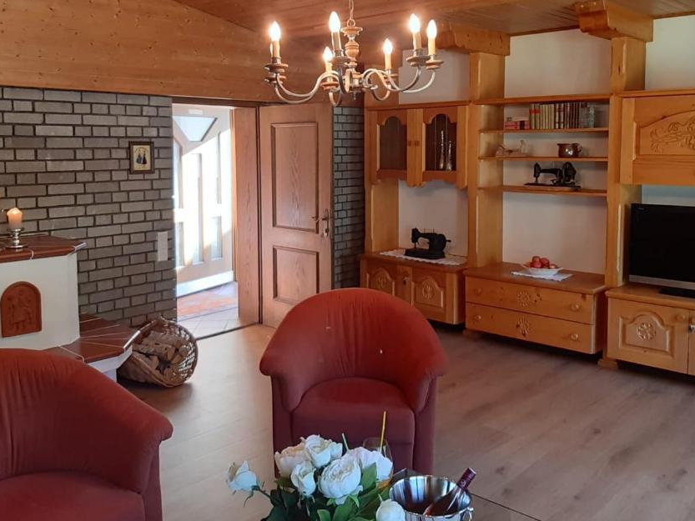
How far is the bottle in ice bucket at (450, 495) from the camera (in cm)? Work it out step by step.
Endpoints: (426, 516), (474, 470)
Physical span ≈ 17.7 cm
Span in the image = √((474 − 426)² + (516 − 470)²) = 66 px
Focal length ≈ 680 px
Distance = focal length × physical span ÷ span in the image = 680 × 17.7 ÷ 66 = 182.4 cm
